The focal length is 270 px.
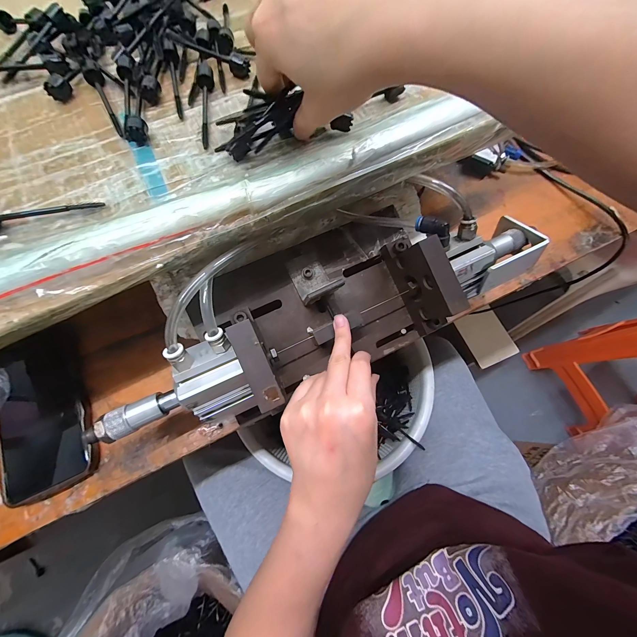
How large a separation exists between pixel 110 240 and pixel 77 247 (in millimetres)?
21

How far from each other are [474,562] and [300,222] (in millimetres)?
342

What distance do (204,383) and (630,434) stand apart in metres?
0.841

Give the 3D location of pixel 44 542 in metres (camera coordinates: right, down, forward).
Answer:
(-0.819, 0.670, 0.818)

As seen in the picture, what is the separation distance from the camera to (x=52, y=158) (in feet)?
0.738

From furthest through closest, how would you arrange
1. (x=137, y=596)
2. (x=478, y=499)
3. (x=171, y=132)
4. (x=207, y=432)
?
(x=137, y=596) > (x=478, y=499) > (x=207, y=432) > (x=171, y=132)

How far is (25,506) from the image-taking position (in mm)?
258

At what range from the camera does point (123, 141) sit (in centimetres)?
23.2

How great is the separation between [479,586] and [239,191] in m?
0.339

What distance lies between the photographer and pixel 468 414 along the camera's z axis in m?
0.441

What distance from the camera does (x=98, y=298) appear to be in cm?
19.3

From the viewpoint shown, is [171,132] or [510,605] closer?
[510,605]

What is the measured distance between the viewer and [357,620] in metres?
0.215

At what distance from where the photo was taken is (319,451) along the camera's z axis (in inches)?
7.30

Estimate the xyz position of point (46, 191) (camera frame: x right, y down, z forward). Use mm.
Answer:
(-215, -100, 215)

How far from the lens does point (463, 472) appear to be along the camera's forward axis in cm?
38.7

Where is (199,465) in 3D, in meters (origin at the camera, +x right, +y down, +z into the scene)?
(-0.187, 0.229, 0.428)

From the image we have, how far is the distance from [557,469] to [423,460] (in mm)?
441

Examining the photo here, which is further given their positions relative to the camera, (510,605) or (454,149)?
(454,149)

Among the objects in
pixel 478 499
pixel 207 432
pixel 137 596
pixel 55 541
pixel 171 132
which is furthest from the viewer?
pixel 55 541

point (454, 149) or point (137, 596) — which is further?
point (137, 596)

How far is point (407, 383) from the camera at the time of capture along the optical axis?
21.09 inches

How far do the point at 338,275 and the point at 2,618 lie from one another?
136.8 cm
